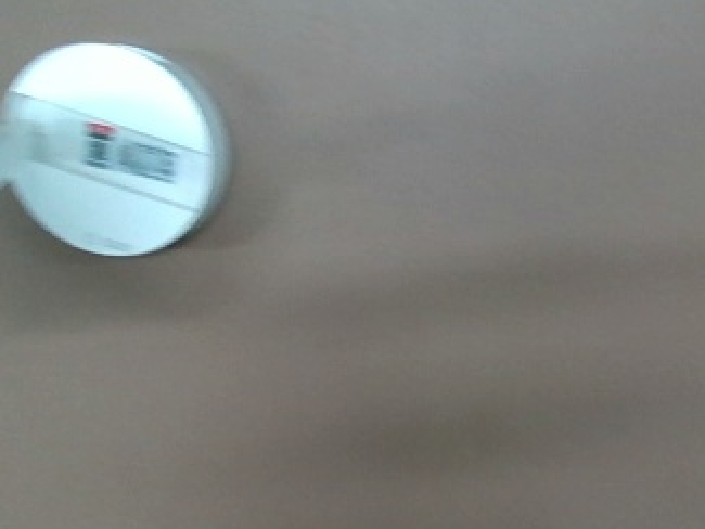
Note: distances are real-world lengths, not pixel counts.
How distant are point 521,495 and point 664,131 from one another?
0.251 m

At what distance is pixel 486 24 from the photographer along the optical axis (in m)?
0.490

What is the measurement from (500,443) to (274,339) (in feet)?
0.530

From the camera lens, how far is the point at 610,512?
53.9 cm

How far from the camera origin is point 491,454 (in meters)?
0.542

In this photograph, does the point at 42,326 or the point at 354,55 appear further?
the point at 42,326

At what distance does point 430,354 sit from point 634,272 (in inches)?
5.42

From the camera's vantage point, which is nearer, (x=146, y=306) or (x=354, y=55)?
(x=354, y=55)

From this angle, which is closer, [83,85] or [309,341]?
[83,85]

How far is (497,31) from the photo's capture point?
490 millimetres

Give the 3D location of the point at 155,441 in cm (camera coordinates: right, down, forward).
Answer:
(-13.1, 11.9, 57.2)

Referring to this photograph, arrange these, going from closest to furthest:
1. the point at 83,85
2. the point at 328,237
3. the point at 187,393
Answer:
the point at 83,85
the point at 328,237
the point at 187,393

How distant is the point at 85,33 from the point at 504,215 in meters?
0.264

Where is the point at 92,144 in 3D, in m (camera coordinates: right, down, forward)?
(-0.144, -0.066, 0.505)

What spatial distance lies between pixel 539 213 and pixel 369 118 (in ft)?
0.378

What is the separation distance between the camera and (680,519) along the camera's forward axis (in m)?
0.534

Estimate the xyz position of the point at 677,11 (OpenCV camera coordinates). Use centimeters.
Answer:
(18.4, -14.3, 47.4)

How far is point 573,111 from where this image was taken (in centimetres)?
49.3

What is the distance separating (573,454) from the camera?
0.535 m

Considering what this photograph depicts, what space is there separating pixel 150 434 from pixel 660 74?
394 mm

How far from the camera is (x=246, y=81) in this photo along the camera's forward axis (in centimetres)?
51.6

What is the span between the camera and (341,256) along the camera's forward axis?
529 millimetres

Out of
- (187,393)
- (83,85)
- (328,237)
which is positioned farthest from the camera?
(187,393)
